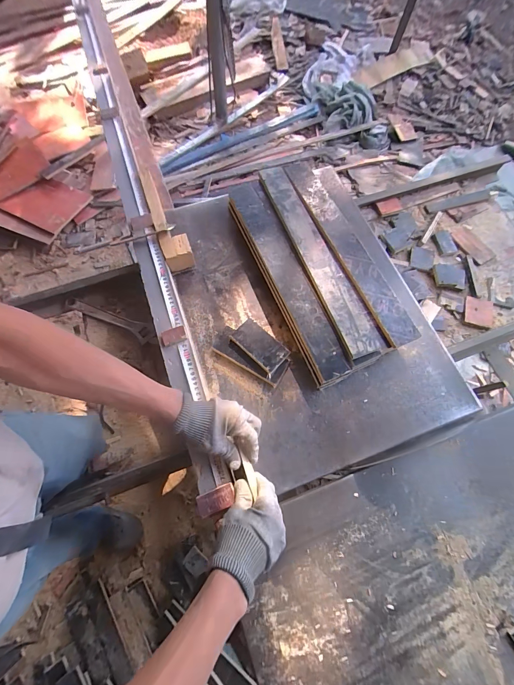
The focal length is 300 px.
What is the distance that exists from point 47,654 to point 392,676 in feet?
3.997

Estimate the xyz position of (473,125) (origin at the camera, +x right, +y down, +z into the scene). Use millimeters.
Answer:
(1450, -1456, 1981)

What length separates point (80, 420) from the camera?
24.23 inches

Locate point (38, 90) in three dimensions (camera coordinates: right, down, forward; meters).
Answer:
(-1.329, -1.531, 1.799)

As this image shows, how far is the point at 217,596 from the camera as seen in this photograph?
0.325m

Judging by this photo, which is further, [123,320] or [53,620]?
[53,620]

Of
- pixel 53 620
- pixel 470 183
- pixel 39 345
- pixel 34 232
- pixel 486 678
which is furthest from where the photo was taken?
pixel 34 232

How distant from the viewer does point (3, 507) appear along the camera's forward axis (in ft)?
1.212

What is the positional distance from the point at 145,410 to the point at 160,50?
274.1 centimetres

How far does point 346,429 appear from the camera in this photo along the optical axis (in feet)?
1.901

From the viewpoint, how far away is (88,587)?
1101 millimetres

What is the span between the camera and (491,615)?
0.480 metres

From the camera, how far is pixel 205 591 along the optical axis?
0.331m

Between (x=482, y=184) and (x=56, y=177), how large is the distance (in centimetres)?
200.3

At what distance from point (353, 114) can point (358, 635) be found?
2.340 meters

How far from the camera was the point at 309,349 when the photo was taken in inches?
23.00

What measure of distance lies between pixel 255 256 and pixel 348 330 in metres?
0.272

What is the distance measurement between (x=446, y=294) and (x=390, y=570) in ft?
2.052

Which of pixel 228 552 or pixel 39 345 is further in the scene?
pixel 228 552

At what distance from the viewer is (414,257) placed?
2.640 feet

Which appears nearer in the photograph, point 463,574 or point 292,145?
point 463,574

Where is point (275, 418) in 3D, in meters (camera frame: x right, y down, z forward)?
(0.037, 0.148, 0.583)

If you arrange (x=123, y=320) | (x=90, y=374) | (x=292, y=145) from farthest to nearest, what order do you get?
(x=292, y=145), (x=123, y=320), (x=90, y=374)
